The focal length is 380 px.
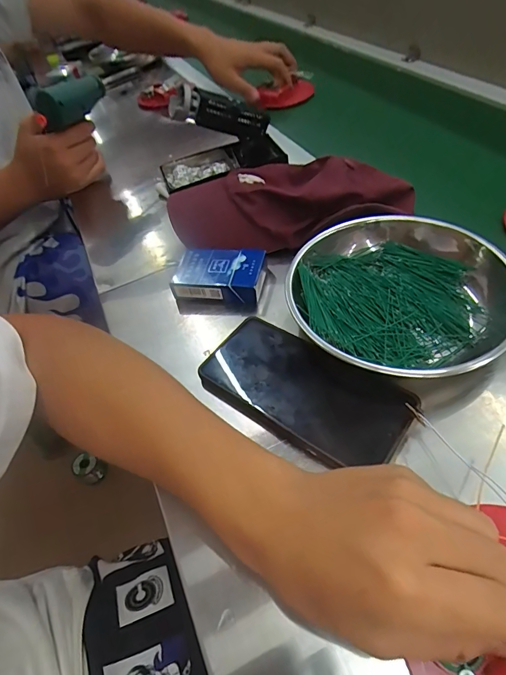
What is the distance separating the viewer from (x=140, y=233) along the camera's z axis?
684mm

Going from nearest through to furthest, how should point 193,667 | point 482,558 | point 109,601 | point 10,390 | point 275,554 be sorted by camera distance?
1. point 482,558
2. point 275,554
3. point 10,390
4. point 193,667
5. point 109,601

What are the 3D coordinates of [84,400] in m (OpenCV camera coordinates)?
(-0.124, 0.046, 0.282)

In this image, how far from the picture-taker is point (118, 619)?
0.320 m

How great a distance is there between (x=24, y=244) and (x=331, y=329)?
2.262ft

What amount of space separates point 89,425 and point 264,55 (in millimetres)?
754

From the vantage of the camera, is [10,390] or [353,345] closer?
[10,390]

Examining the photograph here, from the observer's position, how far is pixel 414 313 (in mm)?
333

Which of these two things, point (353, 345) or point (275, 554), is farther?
point (353, 345)

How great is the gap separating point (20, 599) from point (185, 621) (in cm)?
14.5

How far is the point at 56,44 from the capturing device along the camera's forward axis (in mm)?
1229

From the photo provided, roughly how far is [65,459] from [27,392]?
0.906m

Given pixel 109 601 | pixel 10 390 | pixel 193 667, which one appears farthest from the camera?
pixel 109 601

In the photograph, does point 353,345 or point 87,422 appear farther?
point 353,345

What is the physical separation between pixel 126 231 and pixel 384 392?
21.93 inches

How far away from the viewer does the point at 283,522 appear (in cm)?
19.7

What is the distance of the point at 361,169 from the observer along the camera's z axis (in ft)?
1.446

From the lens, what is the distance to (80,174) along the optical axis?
582 mm

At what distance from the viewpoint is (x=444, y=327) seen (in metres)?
0.328

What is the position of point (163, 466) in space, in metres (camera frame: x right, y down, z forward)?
(-0.059, 0.086, 0.255)

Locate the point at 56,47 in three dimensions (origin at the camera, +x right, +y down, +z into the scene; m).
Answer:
(-0.637, -0.942, 1.248)

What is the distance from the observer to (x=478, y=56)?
30.68 inches

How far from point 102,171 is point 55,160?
7.6cm
